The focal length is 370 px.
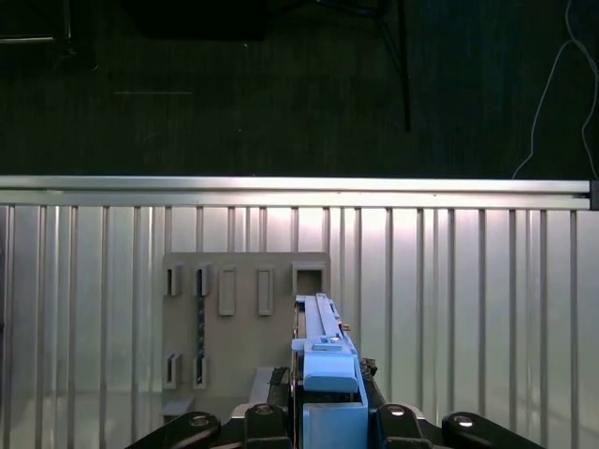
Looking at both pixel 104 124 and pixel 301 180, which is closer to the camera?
pixel 301 180

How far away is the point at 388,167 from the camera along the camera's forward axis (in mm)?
1286

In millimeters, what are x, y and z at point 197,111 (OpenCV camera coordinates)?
(-348, -407, 1274)

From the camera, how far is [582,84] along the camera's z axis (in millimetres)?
1321

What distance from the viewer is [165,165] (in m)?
1.273

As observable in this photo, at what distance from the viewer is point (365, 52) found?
4.212 feet

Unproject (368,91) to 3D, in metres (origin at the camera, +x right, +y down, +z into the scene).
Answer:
(0.243, -0.481, 1.283)

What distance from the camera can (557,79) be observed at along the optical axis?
131.8 cm

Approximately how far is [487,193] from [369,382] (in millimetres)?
404

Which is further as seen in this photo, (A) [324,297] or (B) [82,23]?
(B) [82,23]

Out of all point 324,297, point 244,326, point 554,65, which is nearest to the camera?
point 324,297

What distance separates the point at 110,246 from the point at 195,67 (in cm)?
100.8

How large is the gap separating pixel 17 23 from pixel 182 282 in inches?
52.06

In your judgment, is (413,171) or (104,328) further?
(413,171)

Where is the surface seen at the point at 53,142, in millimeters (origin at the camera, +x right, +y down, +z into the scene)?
(-843, -301, 1266)

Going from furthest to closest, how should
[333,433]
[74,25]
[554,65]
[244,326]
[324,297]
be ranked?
[554,65] > [74,25] > [244,326] > [324,297] > [333,433]

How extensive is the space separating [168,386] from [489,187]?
1.516 feet

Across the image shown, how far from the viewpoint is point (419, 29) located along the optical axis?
1.294m

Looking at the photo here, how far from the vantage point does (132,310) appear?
45.9 cm

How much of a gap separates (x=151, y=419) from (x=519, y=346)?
474mm

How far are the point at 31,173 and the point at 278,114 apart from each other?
0.877 metres

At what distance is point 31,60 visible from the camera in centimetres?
126.0

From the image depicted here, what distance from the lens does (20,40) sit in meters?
1.103
